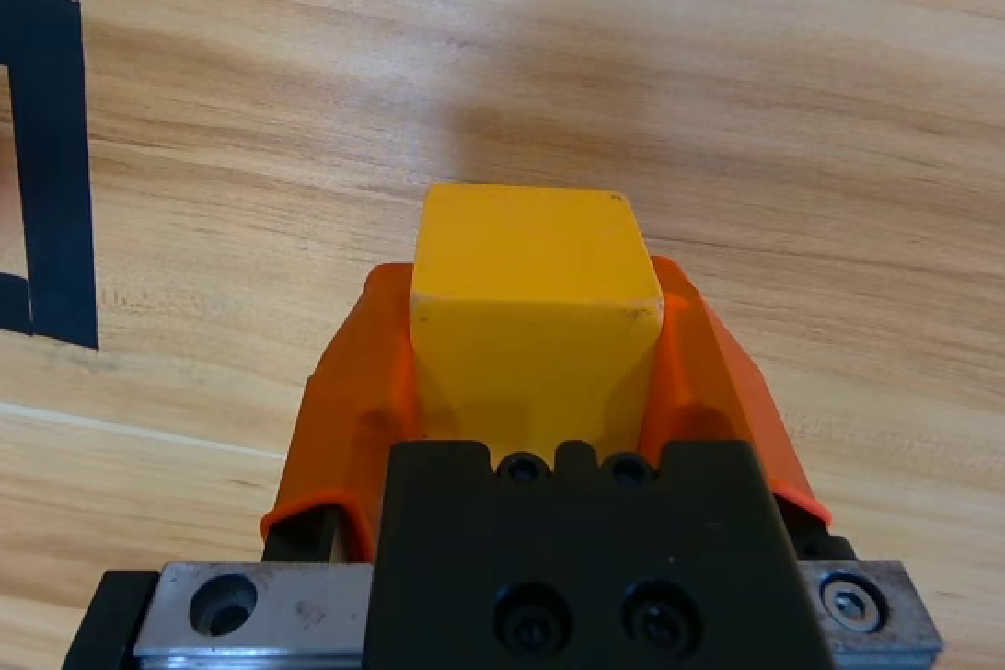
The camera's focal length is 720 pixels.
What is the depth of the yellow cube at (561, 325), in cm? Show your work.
True size ≈ 3.9 cm
Opposite edges: (410, 318), (660, 330)
Size in the image = √((660 − 410)² + (330 − 318)²) = 250 px
Depth = focal length × true size ÷ size in the image = 720 × 3.9 ÷ 250 = 11.2 cm
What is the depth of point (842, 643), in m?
0.073
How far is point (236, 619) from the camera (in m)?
0.080
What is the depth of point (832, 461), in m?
0.218
